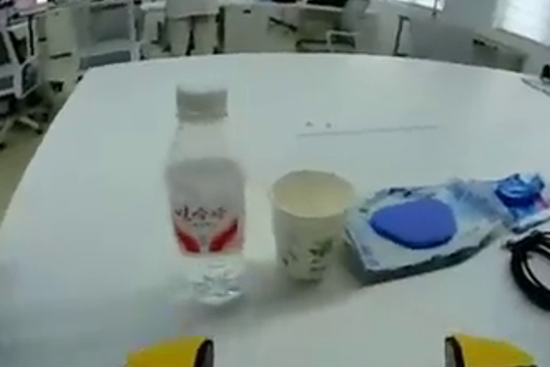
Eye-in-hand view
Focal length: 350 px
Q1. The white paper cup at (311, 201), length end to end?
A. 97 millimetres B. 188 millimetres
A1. A.

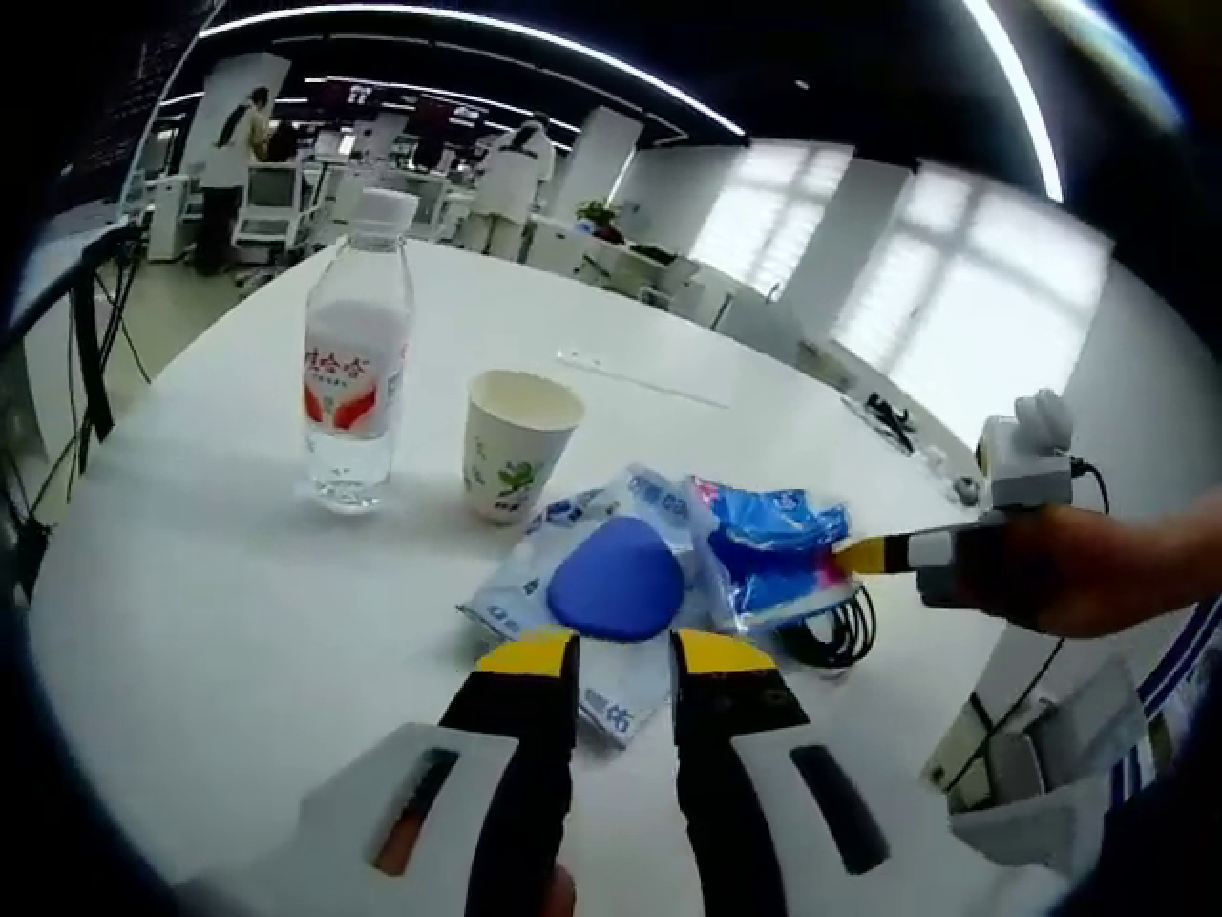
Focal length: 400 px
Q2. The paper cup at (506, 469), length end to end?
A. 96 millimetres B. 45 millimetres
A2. A.

